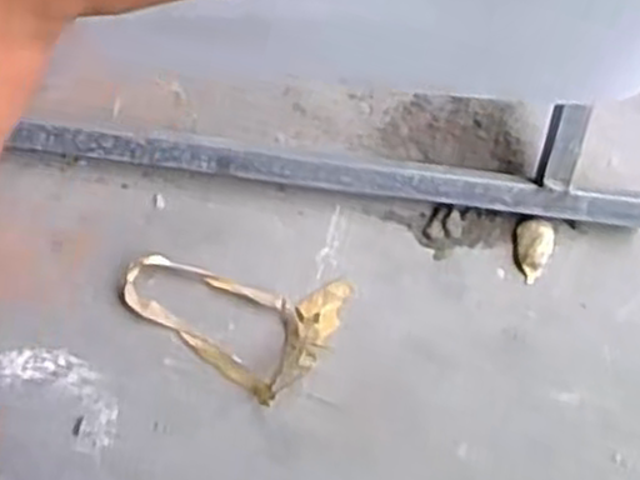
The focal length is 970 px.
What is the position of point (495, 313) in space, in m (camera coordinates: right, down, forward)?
(0.146, 0.062, 0.840)

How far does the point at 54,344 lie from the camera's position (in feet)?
2.62

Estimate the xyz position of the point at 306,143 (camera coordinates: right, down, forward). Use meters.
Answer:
(-0.013, -0.086, 0.861)

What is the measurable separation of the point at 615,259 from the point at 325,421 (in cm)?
28.6

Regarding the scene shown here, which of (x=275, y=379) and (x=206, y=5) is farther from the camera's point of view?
(x=275, y=379)

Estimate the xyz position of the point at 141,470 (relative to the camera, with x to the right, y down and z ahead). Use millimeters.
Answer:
(-146, 189, 781)

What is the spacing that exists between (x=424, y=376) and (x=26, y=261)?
1.149ft

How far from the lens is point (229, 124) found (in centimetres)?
86.2

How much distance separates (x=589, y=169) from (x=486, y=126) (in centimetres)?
9.6

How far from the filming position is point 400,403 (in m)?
0.81

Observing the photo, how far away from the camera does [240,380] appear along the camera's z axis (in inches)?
31.50

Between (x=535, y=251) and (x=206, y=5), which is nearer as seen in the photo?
(x=206, y=5)

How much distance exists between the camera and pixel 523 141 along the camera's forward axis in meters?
0.88

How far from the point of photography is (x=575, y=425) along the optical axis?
824 mm

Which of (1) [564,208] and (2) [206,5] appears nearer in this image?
(2) [206,5]

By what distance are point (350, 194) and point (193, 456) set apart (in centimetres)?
25.6

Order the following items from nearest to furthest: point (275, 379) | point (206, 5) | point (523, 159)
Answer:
point (206, 5) → point (275, 379) → point (523, 159)

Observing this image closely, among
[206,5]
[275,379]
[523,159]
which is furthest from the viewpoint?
[523,159]

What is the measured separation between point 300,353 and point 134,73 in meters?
0.29

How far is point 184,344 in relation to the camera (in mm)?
807

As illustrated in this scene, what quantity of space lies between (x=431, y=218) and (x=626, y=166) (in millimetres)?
179

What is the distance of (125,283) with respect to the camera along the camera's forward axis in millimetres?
808

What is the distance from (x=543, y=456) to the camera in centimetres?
81.5
